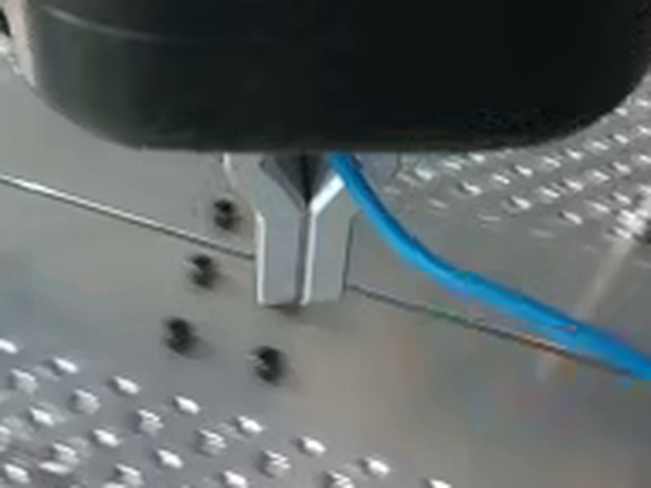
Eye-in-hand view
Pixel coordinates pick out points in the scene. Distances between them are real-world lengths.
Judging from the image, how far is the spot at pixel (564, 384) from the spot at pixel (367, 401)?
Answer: 0.072 m.
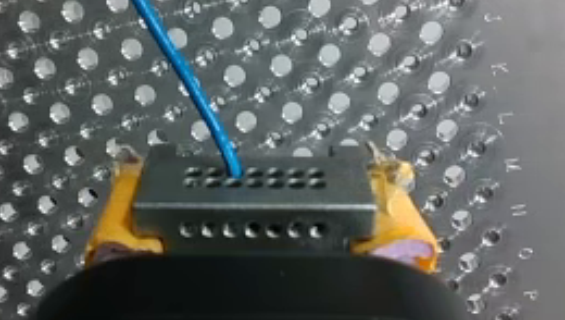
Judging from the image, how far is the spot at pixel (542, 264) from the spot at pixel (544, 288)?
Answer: 0.013 m.
